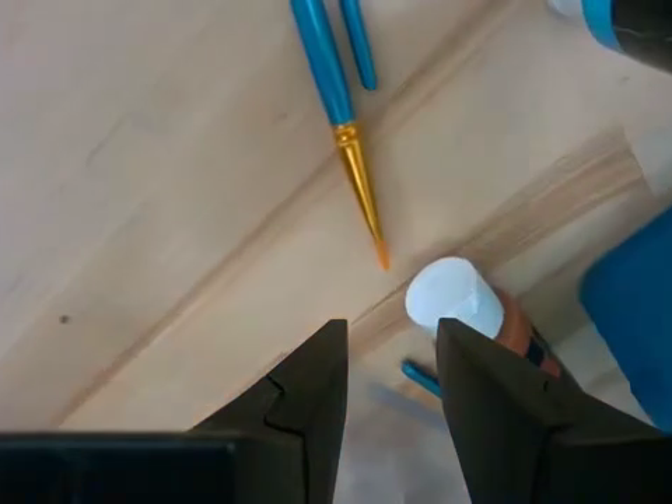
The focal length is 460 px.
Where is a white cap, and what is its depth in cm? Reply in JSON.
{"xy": [448, 294], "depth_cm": 15.1}
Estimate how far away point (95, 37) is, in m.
0.106
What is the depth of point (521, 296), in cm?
18.4
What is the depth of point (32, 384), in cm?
16.9
